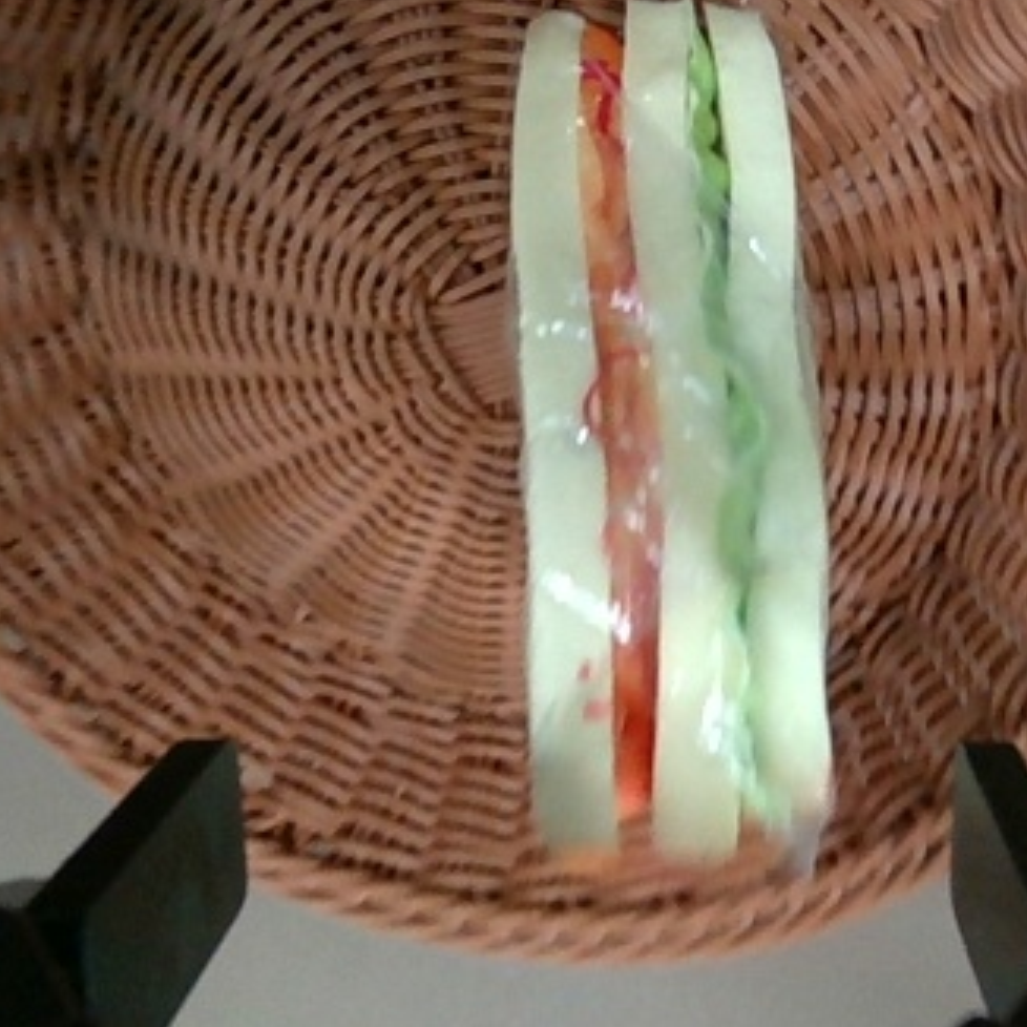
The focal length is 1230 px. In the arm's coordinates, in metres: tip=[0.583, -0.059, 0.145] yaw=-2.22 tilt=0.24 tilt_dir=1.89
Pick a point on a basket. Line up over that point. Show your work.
Basket: pixel (96, 200)
Where the gripper would land: (640, 653)
Gap right in the image ≈ -0.144 m
Gap up in the image ≈ 0.045 m
Image right, in the arm's axes = (cos(yaw), sin(yaw)) = (cos(-2.22), sin(-2.22)) = (-0.605, -0.797)
Image up, in the arm's axes = (-sin(yaw), cos(yaw)) = (0.797, -0.605)
Move = gap right × image right + gap up × image up = -0.144 × (-0.605, -0.797) + 0.045 × (0.797, -0.605) = (0.123, 0.088) m
New position = tip + move = (0.583, -0.059) + (0.123, 0.088) = (0.706, 0.029) m
Length of the move = √(0.123² + 0.088²) = 0.151 m
Lined up to begin with (within 0.02 m)? 0.151 ≥ 0.02, so no
